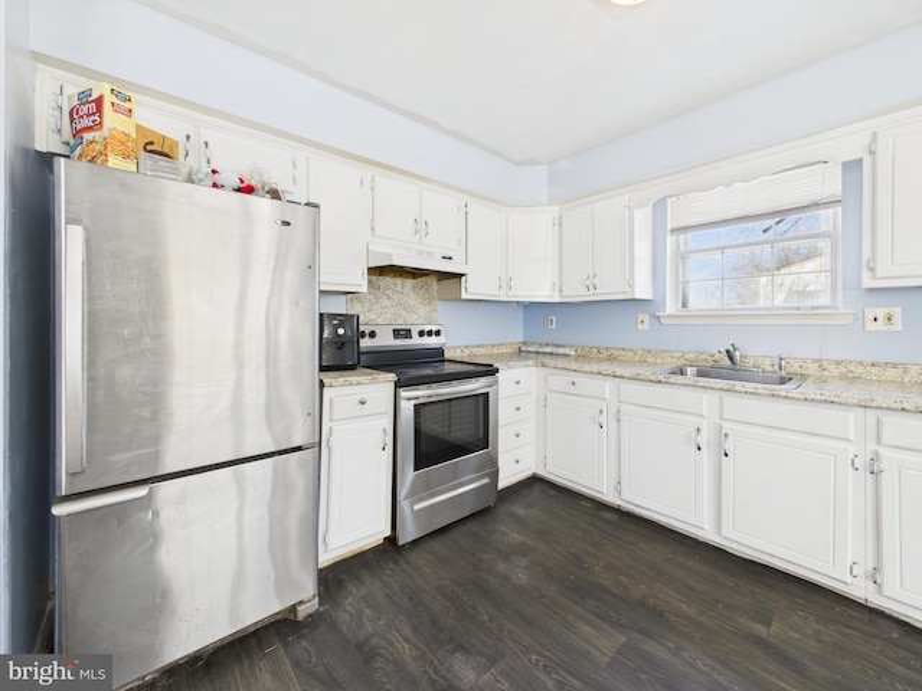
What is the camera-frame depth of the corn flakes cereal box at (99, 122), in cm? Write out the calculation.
Edge pixels: (104, 83), (104, 166)
True size across the view ≈ 28.6 cm
Size in the image = 166 − 83 = 83 px
Focal length ≈ 390 px
Distance = focal length × true size ÷ size in the image = 390 × 28.6 ÷ 83 = 134.4 cm
